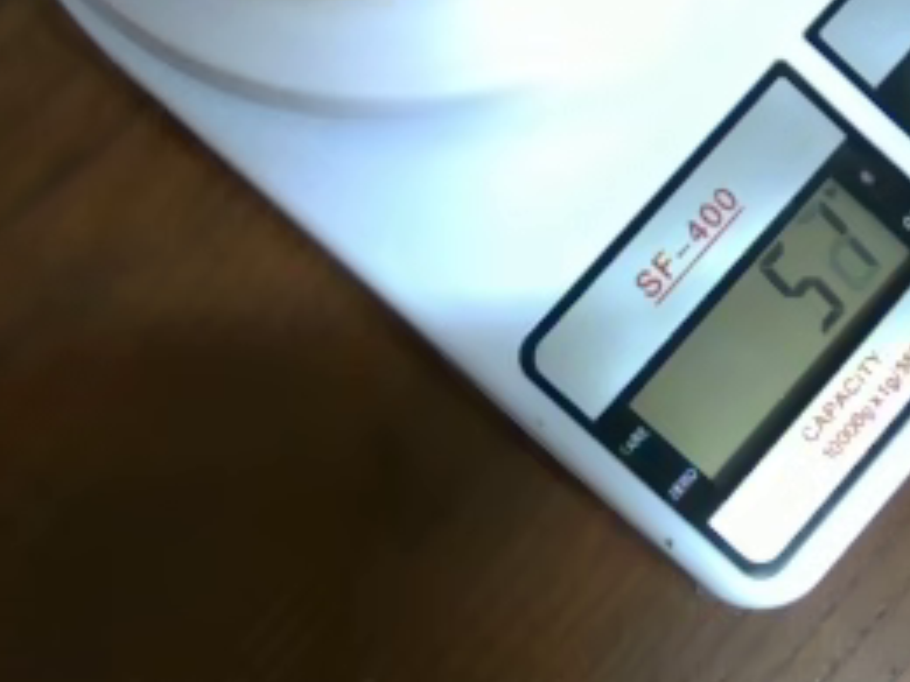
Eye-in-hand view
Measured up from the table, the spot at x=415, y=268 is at 2.2 cm.
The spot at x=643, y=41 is 2.3 cm above the table.
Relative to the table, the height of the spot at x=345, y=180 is 2.3 cm.
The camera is 19.9 cm above the table.
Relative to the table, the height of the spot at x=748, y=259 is 1.8 cm.
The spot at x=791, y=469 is 1.6 cm above the table.
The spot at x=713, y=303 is 1.8 cm above the table.
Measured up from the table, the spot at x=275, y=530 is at 0.0 cm.
